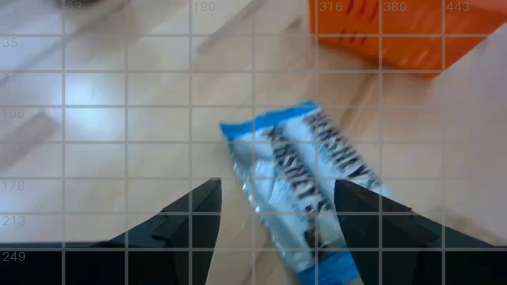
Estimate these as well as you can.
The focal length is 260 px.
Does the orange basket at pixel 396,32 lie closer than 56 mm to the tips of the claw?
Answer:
No.
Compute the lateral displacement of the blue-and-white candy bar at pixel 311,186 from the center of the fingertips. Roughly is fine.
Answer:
It comes to 16 mm right.
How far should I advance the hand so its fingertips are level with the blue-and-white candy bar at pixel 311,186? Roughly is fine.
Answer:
12 mm more.
